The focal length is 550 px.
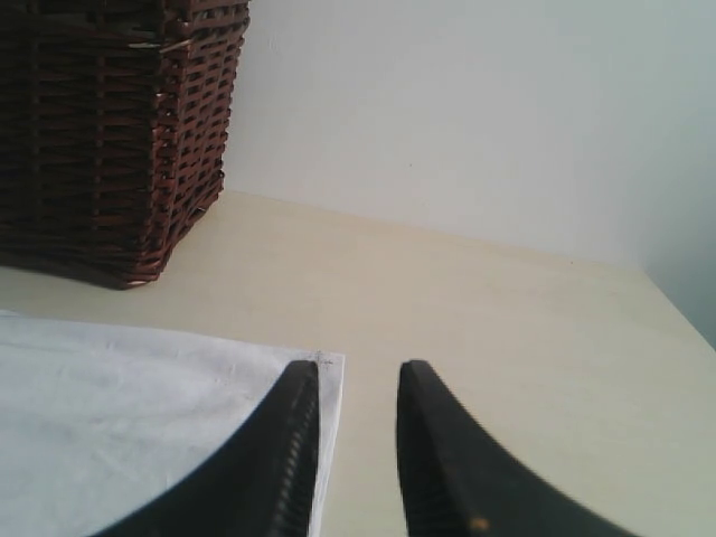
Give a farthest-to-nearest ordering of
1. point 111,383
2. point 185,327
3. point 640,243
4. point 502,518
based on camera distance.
point 640,243 > point 185,327 > point 111,383 > point 502,518

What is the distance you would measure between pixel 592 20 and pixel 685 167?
8.38 inches

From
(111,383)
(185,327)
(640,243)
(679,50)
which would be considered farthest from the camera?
(640,243)

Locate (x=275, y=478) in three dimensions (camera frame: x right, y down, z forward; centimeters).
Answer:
(-1.1, 3.1, 7.3)

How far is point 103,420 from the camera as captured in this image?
0.32 metres

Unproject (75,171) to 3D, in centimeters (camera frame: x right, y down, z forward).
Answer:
(-20.9, -5.6, 41.5)

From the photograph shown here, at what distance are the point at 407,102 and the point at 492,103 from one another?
0.312 ft

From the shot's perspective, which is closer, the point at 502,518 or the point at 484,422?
the point at 502,518

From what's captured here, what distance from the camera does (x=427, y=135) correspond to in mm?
643

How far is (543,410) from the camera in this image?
1.404 feet

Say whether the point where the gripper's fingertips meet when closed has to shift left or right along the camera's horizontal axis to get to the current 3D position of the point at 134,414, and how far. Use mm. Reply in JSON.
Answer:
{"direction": "left", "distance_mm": 132}

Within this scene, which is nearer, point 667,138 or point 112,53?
point 112,53

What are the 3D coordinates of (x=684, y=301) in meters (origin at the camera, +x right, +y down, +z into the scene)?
(0.438, 0.073, 0.744)

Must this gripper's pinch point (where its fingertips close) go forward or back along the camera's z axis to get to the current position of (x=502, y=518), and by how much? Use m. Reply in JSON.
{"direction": "back", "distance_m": 0.056}

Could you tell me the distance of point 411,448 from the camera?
0.10m

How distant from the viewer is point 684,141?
635 mm

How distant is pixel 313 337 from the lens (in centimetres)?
45.0

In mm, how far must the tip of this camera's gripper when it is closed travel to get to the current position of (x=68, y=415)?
267

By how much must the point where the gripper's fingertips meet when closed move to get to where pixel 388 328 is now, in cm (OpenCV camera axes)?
(2.9, 4.0, 36.5)

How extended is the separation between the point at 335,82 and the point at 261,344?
324 millimetres

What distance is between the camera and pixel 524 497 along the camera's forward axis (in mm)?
69

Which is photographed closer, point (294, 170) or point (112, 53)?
point (112, 53)

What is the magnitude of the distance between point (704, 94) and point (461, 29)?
0.911 feet

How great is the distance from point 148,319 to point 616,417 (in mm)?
374

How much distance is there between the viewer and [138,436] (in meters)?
0.32

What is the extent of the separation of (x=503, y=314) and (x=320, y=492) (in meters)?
0.29

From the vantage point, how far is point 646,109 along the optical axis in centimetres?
61.9
